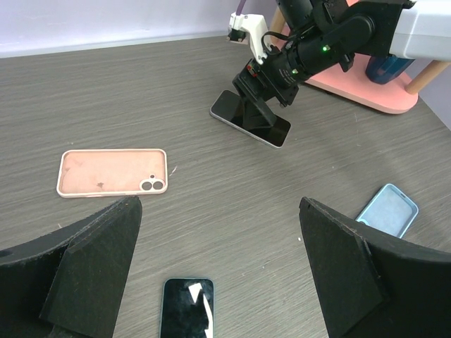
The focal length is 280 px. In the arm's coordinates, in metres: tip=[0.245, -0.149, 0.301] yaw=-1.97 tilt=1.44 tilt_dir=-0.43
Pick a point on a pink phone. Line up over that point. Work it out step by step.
Pink phone: at (96, 172)
Going straight down, the gripper lands at: (185, 288)
Error right in the picture ≈ -0.154 m
Error up in the picture ≈ 0.169 m
Picture right, in the arm's axes = (cos(yaw), sin(yaw)) = (cos(-1.97), sin(-1.97)) = (-0.389, -0.921)
Picture up, in the arm's axes = (-sin(yaw), cos(yaw)) = (0.921, -0.389)
Move = error right × picture right + error up × picture up = -0.154 × (-0.389, -0.921) + 0.169 × (0.921, -0.389) = (0.216, 0.076) m
New position = tip + move = (0.245, -0.149) + (0.216, 0.076) = (0.461, -0.073) m
Length of the move = √(0.216² + 0.076²) = 0.229 m
Already lined up (within 0.02 m)? 0.229 ≥ 0.02, so no
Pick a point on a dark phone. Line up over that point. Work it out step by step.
Dark phone: at (187, 311)
Going straight down, the gripper lands at: (185, 288)
Error right in the picture ≈ 0.004 m
Error up in the picture ≈ -0.029 m
Picture right, in the arm's axes = (cos(yaw), sin(yaw)) = (cos(-1.97), sin(-1.97)) = (-0.389, -0.921)
Picture up, in the arm's axes = (-sin(yaw), cos(yaw)) = (0.921, -0.389)
Move = error right × picture right + error up × picture up = 0.004 × (-0.389, -0.921) + (-0.029) × (0.921, -0.389) = (-0.028, 0.008) m
New position = tip + move = (0.245, -0.149) + (-0.028, 0.008) = (0.217, -0.141) m
Length of the move = √((-0.028)² + 0.008²) = 0.029 m
Already lined up (within 0.02 m)? 0.029 ≥ 0.02, so no
